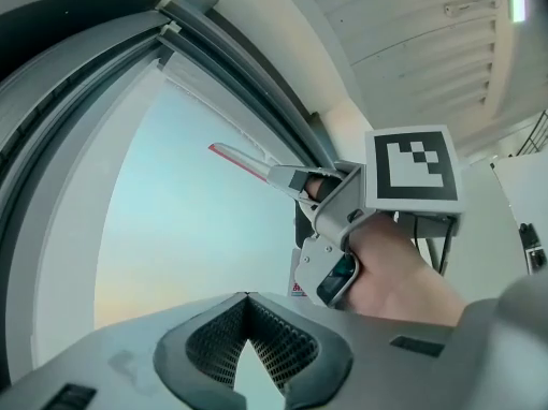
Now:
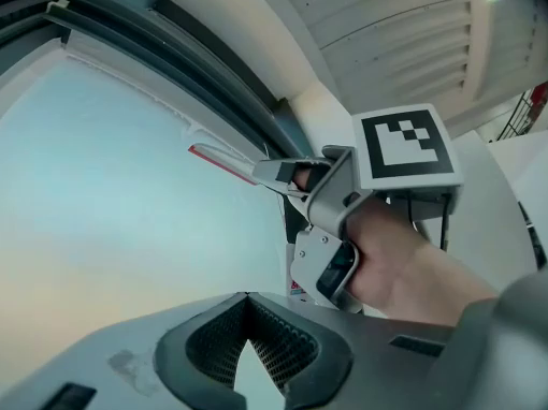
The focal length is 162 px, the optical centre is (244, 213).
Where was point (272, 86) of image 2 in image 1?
[306, 100]
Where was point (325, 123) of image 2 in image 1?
[350, 138]
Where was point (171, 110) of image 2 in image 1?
[251, 139]
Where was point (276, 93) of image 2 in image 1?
[309, 107]
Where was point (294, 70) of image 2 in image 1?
[328, 86]
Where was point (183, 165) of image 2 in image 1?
[265, 190]
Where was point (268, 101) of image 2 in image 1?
[304, 114]
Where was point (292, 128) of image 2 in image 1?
[324, 140]
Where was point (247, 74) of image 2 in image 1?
[285, 88]
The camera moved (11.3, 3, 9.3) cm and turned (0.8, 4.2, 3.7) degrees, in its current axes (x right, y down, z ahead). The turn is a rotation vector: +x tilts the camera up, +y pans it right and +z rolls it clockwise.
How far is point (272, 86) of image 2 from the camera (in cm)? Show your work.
In image 1: (306, 100)
Lens distortion: too large to triangulate
Depth: about 83.1 cm
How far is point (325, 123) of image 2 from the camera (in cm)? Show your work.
In image 1: (350, 138)
Lens distortion: too large to triangulate
Depth: about 71.9 cm
